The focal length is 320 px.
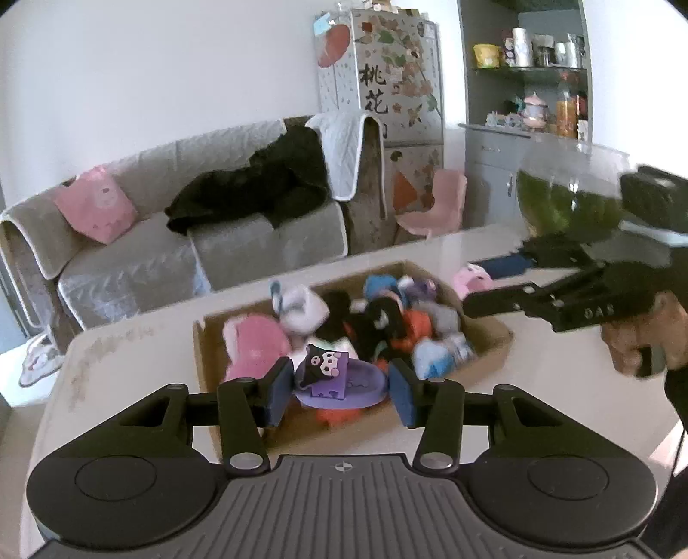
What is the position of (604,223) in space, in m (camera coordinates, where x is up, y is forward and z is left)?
(0.151, 0.506, -0.549)

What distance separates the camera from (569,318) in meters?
0.153

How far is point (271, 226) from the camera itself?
114.8cm

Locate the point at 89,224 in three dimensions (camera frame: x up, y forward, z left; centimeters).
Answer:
(30.4, 105.3, 109.7)

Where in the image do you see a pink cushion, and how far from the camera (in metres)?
(97, 204), 1.097 metres

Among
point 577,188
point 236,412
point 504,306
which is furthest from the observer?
point 577,188

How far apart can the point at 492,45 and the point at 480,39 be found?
115mm

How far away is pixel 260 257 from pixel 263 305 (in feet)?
2.542

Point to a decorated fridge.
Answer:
(383, 78)

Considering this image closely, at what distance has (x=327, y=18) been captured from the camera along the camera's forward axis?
1.235 m

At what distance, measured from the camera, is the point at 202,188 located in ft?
3.691

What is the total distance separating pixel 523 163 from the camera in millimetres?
616

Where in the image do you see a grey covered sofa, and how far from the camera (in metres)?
(241, 245), 1.107 metres

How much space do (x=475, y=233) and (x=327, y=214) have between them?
63.9cm

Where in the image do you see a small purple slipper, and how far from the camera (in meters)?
[340,383], 0.140 meters

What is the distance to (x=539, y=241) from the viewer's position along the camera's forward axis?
9.63 inches

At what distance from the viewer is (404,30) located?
1.149 m

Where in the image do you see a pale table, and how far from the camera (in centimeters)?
(559, 387), 30.6 centimeters

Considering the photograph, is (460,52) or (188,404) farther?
(460,52)

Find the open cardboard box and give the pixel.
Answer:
[495, 344]

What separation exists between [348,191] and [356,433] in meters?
1.041

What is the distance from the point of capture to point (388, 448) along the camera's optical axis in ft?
0.910

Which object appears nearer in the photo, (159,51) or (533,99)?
(533,99)
